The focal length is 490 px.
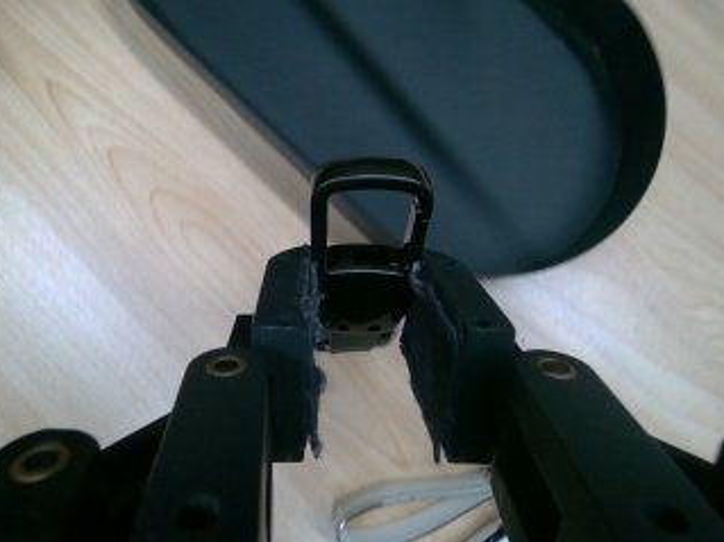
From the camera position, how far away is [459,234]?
0.784 feet

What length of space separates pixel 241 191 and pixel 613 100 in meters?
0.19

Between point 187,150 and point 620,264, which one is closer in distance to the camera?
point 187,150

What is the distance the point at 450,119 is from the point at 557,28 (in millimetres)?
72

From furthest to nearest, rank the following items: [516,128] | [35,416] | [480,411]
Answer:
[516,128], [35,416], [480,411]

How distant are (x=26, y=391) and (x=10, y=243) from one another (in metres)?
0.07

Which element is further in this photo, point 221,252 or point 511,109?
point 511,109

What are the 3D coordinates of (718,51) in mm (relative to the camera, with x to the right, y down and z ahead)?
(181, -112, 267)

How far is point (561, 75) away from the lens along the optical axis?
9.92 inches

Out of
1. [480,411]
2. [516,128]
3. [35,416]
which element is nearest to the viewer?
[480,411]

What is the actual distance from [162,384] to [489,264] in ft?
0.53

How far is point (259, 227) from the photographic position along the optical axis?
0.23 m

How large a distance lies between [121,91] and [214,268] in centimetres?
9.8

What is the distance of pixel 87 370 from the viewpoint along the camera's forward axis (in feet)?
0.71

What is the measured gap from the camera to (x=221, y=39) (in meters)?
0.23

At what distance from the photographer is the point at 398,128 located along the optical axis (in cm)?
24.0

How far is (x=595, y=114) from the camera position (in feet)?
0.83

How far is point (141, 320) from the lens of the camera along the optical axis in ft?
0.72

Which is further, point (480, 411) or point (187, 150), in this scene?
point (187, 150)

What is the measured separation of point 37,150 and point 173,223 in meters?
0.07

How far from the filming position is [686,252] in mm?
255

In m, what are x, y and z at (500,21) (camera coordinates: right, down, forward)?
(0.068, -0.124, 0.251)

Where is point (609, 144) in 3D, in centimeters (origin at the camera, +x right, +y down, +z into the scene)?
(12.0, -6.2, 25.1)
